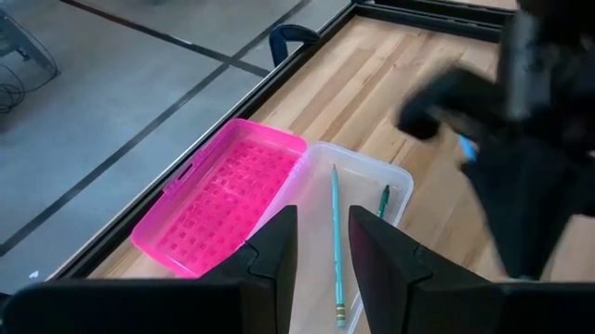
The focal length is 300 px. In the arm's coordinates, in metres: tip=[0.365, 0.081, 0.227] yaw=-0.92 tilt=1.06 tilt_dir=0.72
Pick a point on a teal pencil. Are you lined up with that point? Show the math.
Teal pencil: at (337, 243)
Where the gripper would land if it went straight down: below the picture
Offset right in the picture ≈ 0.002 m
Offset up in the picture ≈ 0.100 m
Picture right, in the arm's axes = (cos(yaw), sin(yaw)) = (cos(-0.92), sin(-0.92)) = (0.606, -0.796)
Picture up, in the arm's axes = (-sin(yaw), cos(yaw)) = (0.796, 0.606)
Move = offset right × picture right + offset up × picture up = 0.002 × (0.606, -0.796) + 0.100 × (0.796, 0.606) = (0.081, 0.059) m
Goal = tip + move = (0.365, 0.081) + (0.081, 0.059) = (0.446, 0.140) m
Length of the move = √(0.081² + 0.059²) = 0.100 m
Lined up (within 0.02 m)? 0.100 ≥ 0.02, so no
